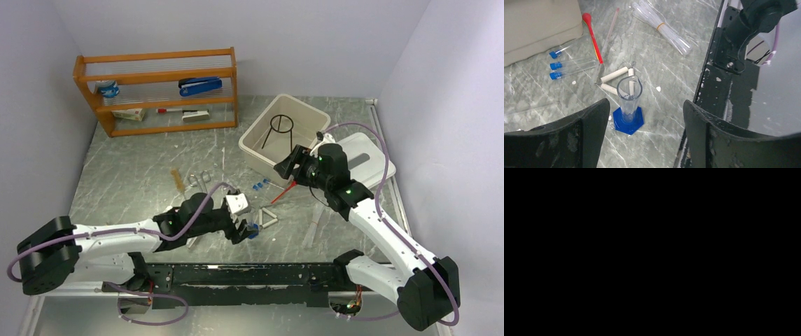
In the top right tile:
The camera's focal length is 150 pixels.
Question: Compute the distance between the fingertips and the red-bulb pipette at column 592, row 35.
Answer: Approx. 9.1 inches

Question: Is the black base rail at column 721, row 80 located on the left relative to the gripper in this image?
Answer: No

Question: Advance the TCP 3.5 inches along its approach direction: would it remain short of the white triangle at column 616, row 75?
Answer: Yes

